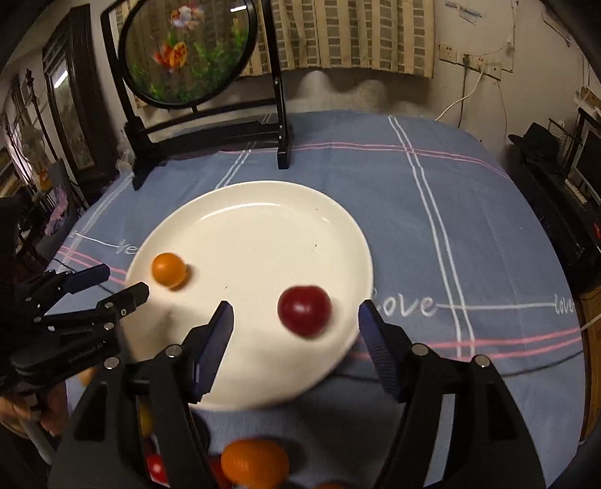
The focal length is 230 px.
Q: Is the dark red apple less than 2 centimetres wide from edge to edge?
A. Yes B. No
A: B. No
Q: left or right: which way does the white plate at 263,203 go to reach the orange at 169,268?
A. right B. left
A: B. left
Q: Relative to the orange at 169,268, tell me if the dark red apple is right or left in the image.
A. left B. right
A: B. right
Q: When the white plate at 263,203 is the comparison point, does the dark red apple sit farther from the camera or closer to it?
A. farther B. closer
A: B. closer
Q: Which vertical direction in the frame gets the white plate at 263,203 over to the dark red apple?
A. down B. up
A: A. down
